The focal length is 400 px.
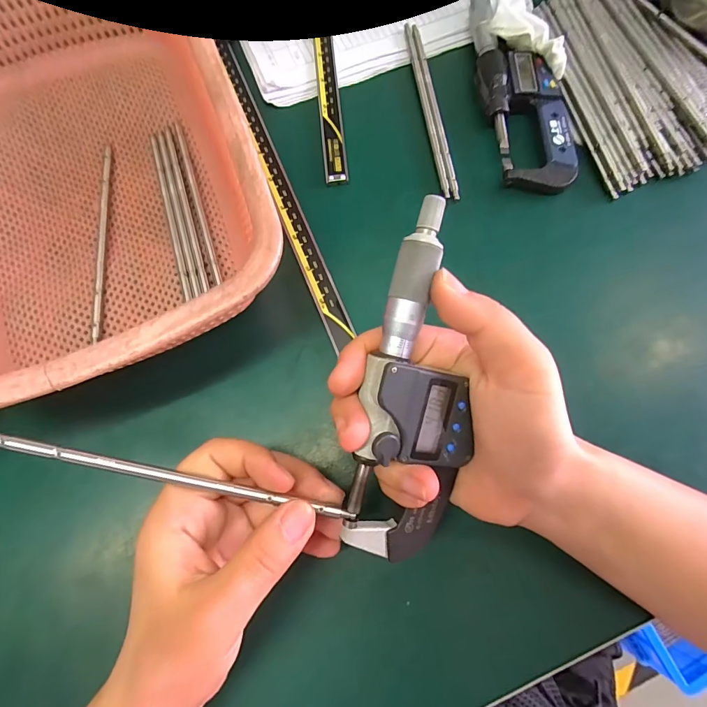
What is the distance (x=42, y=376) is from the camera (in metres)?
0.18

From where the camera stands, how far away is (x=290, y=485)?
0.18 metres

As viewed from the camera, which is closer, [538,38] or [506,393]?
[506,393]

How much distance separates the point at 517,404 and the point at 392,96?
0.878 ft

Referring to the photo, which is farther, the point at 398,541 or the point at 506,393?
the point at 398,541

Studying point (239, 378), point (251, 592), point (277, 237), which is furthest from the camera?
point (239, 378)

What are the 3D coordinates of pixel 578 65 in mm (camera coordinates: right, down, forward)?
(163, -209, 292)

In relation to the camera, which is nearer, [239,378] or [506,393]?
[506,393]

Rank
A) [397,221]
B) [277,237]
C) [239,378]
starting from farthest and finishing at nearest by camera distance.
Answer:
[397,221] → [239,378] → [277,237]

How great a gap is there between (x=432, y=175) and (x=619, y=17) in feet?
0.61

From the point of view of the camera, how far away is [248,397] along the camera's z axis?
0.25 meters

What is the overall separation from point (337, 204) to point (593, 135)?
187 millimetres

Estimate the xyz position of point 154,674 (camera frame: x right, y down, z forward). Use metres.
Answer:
(-0.072, 0.117, 0.147)

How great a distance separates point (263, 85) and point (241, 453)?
0.28m

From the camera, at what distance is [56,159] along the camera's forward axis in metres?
0.29

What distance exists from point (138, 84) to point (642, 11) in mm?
385

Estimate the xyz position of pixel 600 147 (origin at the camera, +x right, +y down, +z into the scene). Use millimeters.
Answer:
(173, -144, 282)

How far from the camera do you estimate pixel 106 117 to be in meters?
0.30

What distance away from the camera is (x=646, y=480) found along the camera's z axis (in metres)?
0.18

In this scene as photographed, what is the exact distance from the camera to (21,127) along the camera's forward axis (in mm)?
293

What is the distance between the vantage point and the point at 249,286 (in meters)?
0.19

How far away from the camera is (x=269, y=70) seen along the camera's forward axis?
31.2cm

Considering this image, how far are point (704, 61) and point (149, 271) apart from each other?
0.43 meters
